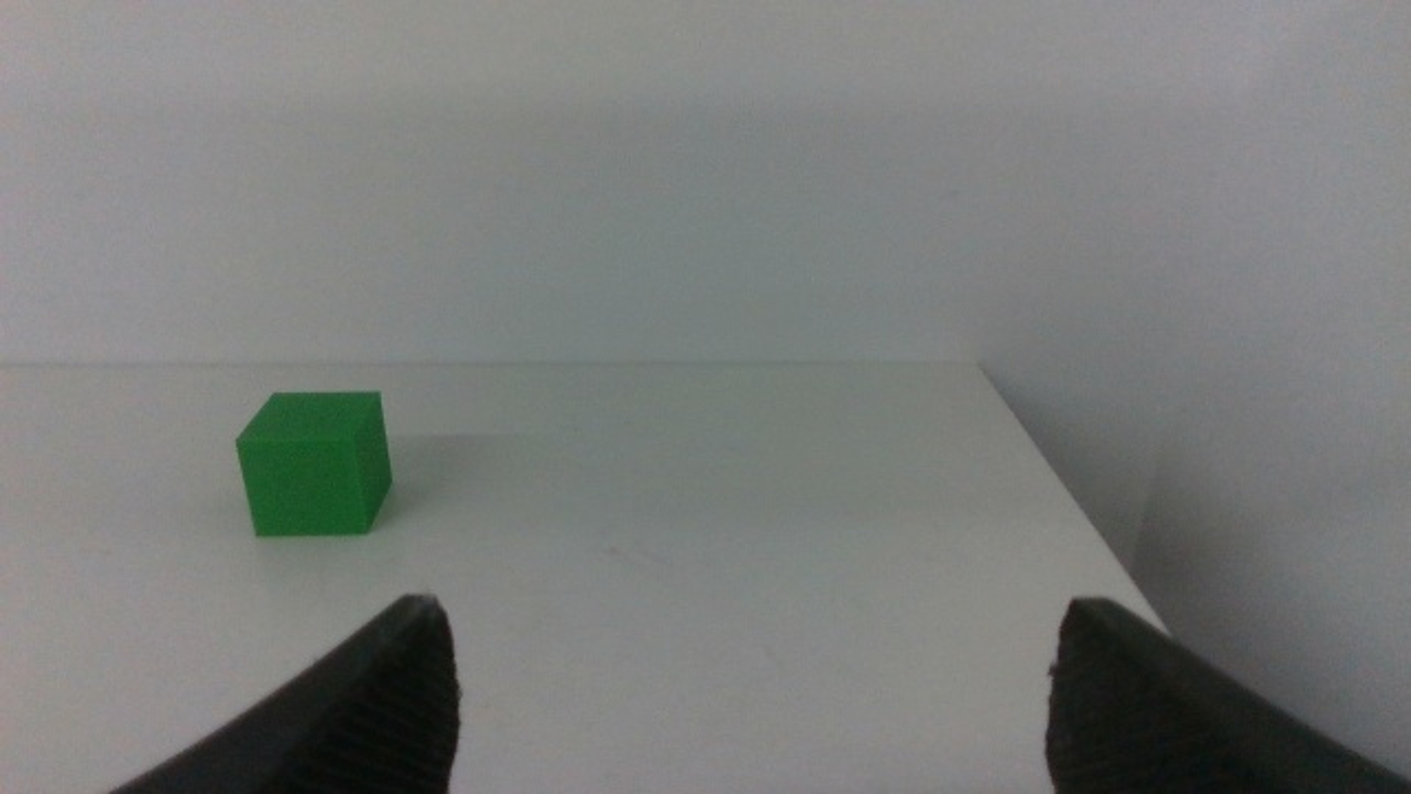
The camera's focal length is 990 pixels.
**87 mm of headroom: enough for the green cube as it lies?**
yes

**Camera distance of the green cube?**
452 mm

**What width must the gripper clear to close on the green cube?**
69 mm

